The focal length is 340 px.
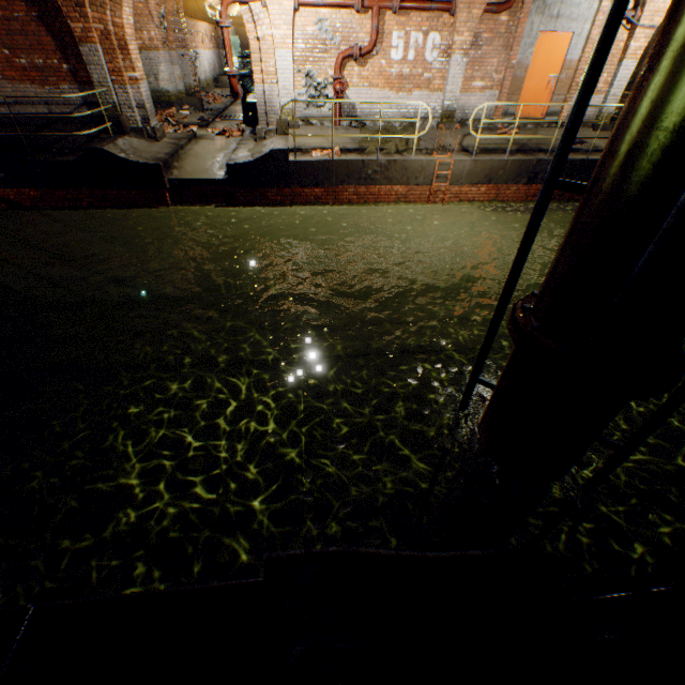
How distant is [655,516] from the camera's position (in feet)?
23.6

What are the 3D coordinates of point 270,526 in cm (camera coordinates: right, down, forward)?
(-148, 377, 703)

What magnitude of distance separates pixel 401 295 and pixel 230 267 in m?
5.97

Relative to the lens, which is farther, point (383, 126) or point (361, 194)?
point (383, 126)

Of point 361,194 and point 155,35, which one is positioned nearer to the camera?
point 361,194

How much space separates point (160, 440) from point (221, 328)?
400 centimetres

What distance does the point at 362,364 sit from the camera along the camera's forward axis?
1072 cm

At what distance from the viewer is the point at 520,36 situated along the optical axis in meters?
9.73

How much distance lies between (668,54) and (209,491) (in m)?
8.97

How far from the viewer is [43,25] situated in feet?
28.6

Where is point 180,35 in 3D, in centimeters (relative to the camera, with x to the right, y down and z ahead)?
(-722, -1366, 1526)

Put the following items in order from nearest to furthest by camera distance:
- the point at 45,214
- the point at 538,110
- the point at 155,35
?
the point at 45,214 → the point at 538,110 → the point at 155,35

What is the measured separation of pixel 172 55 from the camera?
14109mm

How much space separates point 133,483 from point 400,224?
10.0 m

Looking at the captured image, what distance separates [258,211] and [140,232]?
139 inches

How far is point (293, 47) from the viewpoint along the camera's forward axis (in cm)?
949

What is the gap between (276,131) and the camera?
10.5 m

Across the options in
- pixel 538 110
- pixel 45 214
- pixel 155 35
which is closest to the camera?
pixel 45 214

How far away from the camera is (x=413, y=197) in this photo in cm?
1028

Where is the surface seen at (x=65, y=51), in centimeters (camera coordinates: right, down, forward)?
(-732, -769, 906)

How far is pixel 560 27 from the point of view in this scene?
31.9 feet

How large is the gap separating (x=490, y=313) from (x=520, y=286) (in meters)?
1.72
